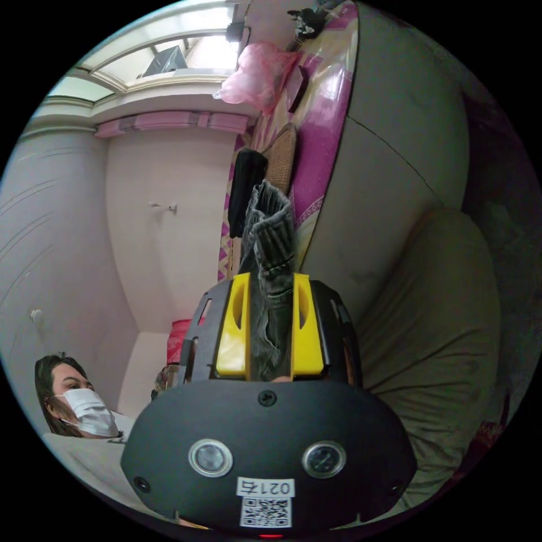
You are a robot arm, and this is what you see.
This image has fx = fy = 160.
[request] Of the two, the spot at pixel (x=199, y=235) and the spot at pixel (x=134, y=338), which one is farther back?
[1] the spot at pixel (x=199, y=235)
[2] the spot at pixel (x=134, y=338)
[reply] 2
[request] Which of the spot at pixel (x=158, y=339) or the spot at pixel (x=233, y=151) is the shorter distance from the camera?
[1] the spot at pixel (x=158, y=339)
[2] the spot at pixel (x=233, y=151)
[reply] 2
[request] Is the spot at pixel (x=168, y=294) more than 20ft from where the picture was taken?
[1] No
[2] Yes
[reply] 1
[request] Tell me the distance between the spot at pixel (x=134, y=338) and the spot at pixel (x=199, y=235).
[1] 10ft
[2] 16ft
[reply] 1
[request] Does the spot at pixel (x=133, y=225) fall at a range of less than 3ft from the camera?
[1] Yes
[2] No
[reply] 2
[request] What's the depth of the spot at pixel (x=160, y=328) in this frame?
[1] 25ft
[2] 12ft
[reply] 2
